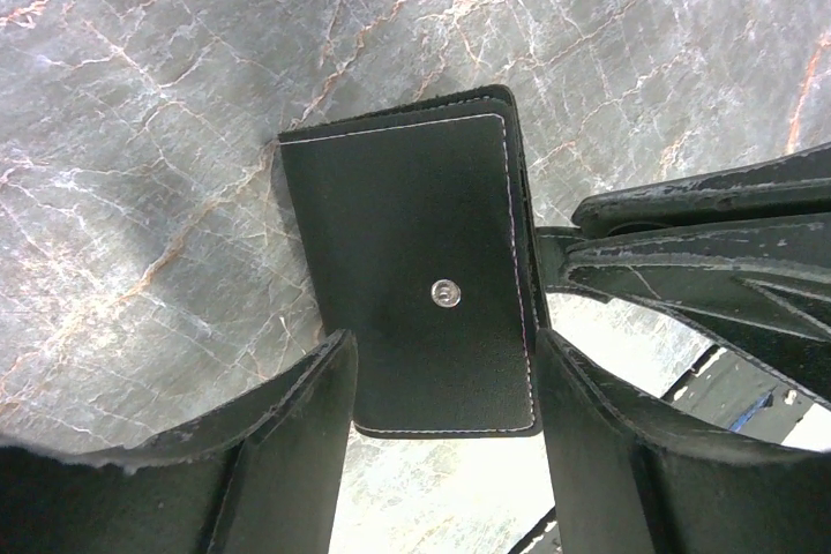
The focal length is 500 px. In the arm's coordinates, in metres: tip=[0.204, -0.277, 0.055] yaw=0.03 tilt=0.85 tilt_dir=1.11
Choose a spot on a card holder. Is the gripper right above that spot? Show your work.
Card holder: at (414, 231)
Spot straight below the gripper: (444, 340)
Offset right in the image ~ -0.008 m
Offset up in the image ~ 0.033 m
Image right, in the arm's axes = (cos(yaw), sin(yaw)) = (cos(0.03), sin(0.03)) = (1.000, 0.030)
Image up, in the arm's axes = (-sin(yaw), cos(yaw)) = (-0.030, 1.000)
Move = offset right * image right + offset up * image up = -0.008 * (1.000, 0.030) + 0.033 * (-0.030, 1.000) = (-0.009, 0.033) m
Target = tip + move = (0.204, -0.277) + (-0.009, 0.033) = (0.195, -0.244) m
Distance to move = sqrt((-0.009)**2 + 0.033**2) = 0.034 m
Lined up (within 0.02 m)? 0.034 >= 0.02, so no
